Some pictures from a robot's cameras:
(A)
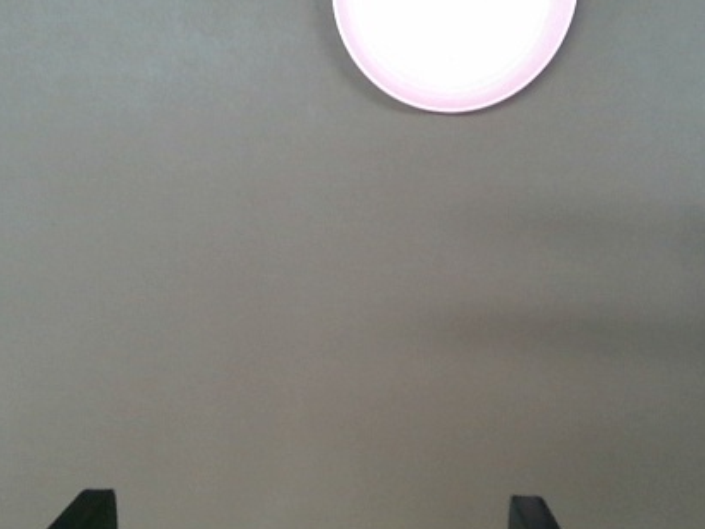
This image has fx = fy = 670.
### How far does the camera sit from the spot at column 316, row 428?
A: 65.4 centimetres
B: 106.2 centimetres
A: 65.4 centimetres

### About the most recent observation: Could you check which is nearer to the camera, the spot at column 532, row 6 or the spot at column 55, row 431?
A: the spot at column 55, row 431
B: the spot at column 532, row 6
B: the spot at column 532, row 6

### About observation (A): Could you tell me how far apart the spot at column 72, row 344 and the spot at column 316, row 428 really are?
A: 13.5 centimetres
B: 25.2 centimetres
B: 25.2 centimetres

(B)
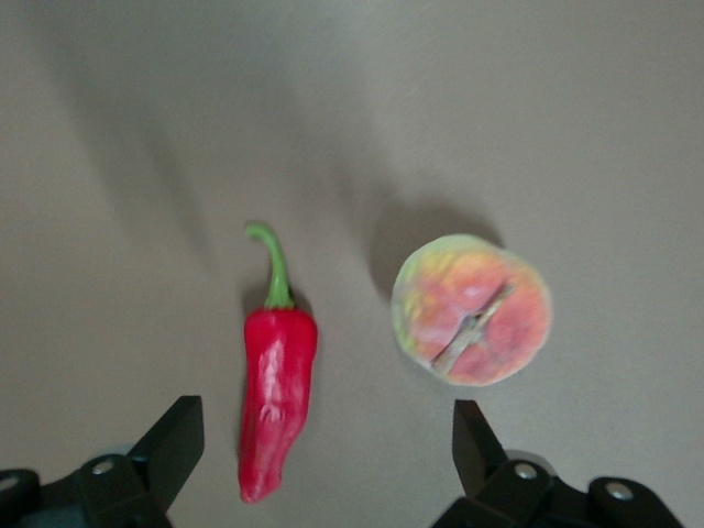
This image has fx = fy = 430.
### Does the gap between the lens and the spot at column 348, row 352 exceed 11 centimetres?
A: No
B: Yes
B: Yes

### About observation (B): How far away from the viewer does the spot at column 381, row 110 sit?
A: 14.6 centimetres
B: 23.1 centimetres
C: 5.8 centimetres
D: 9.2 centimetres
B: 23.1 centimetres

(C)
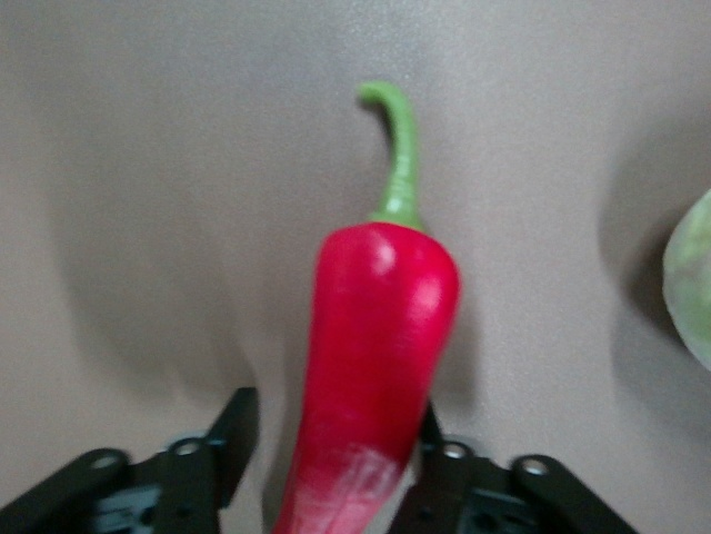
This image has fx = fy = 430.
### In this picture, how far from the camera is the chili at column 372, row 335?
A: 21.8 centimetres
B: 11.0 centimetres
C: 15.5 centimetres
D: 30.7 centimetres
B: 11.0 centimetres

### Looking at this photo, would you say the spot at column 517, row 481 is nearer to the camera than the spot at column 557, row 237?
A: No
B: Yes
B: Yes

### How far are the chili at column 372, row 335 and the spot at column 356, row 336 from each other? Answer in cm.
0.4 centimetres

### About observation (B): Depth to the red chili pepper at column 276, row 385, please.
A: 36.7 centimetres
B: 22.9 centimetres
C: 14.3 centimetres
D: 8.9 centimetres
B: 22.9 centimetres

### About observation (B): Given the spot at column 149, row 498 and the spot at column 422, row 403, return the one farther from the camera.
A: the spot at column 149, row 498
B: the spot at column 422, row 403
B: the spot at column 422, row 403

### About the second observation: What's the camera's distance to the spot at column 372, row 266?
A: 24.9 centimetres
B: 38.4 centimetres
A: 24.9 centimetres

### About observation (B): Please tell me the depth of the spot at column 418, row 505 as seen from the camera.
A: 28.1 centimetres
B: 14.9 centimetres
A: 28.1 centimetres

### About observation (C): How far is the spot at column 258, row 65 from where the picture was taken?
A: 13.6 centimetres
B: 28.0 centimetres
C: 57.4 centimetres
A: 13.6 centimetres

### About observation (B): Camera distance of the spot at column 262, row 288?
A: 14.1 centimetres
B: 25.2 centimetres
B: 25.2 centimetres

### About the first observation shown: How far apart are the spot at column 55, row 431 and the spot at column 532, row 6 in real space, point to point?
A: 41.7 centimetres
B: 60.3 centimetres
B: 60.3 centimetres

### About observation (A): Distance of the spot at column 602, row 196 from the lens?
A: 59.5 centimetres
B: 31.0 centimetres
A: 59.5 centimetres

